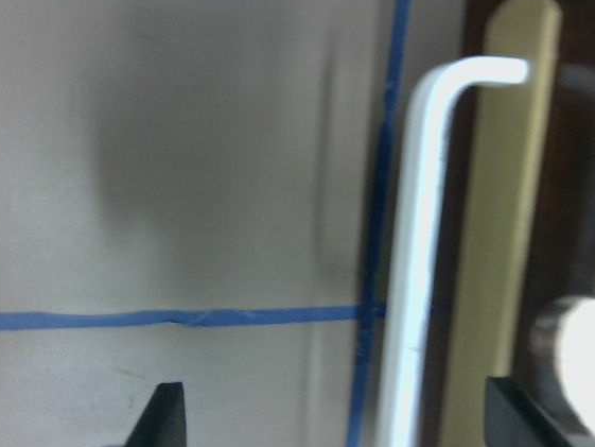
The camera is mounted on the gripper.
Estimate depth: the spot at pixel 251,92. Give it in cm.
28.1 centimeters
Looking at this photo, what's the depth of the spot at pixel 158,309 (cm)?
28.9 centimeters
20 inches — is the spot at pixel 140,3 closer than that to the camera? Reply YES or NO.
YES
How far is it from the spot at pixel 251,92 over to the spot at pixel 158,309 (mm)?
137 millimeters
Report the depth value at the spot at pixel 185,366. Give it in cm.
30.0 centimeters
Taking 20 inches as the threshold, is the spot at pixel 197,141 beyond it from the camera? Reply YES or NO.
NO
